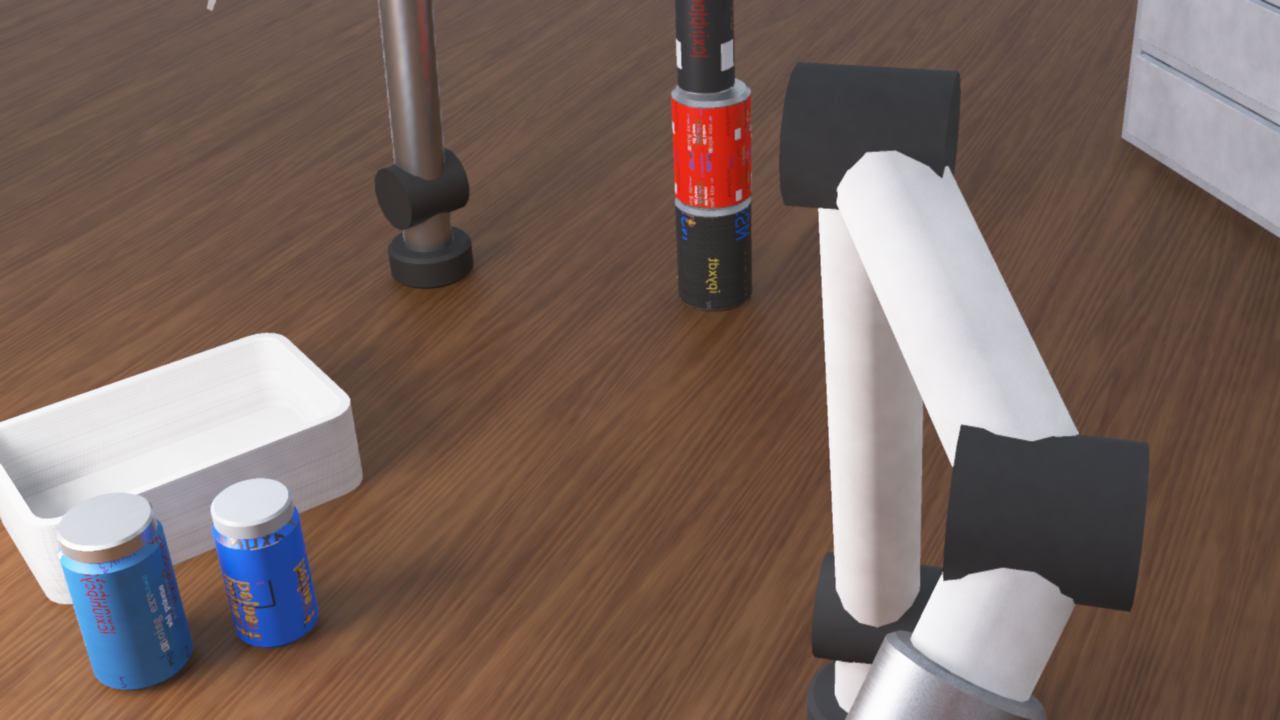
Which would the camera see as farther away: the jar at (264, 562) or the bin at (176, 438)? bin
Now find how far the can at (712, 148) is from the jar at (264, 562). In metres, please. Leave out the unit. 0.59
Length of the straight line joining the point at (124, 385) and the bin at (176, 438)? In metres, please. Leave out the unit. 0.08
Find the distance between the can at (712, 148) and the camera. In metres, please. Leave out the unit. 1.43
